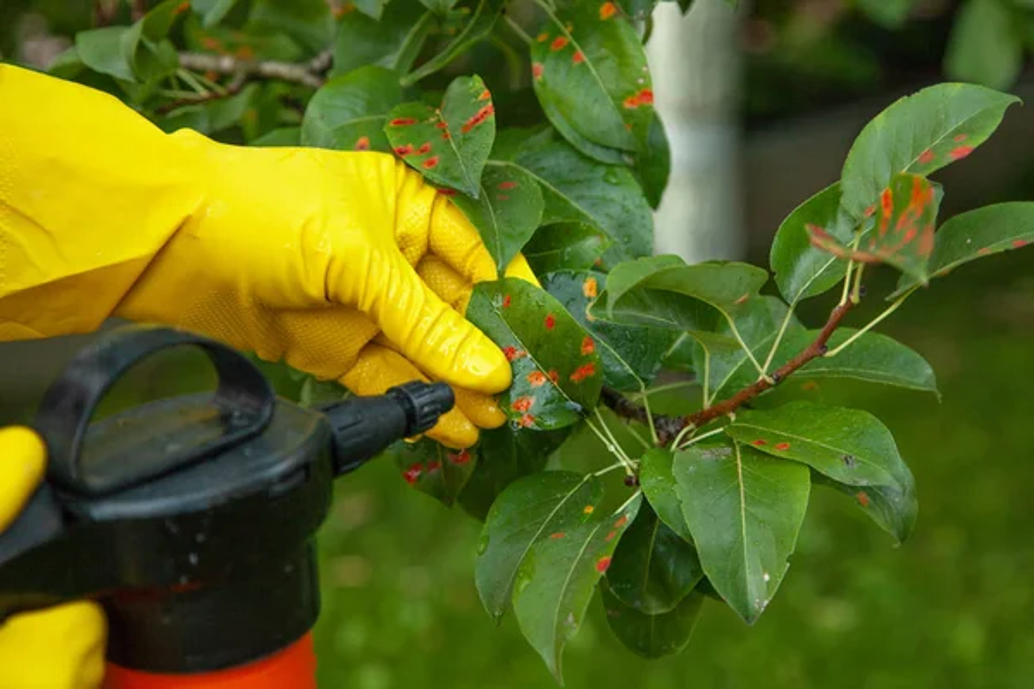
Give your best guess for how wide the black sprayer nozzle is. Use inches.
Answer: Approximately 0.7 inches
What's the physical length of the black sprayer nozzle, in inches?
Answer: Approximately 1.9 inches
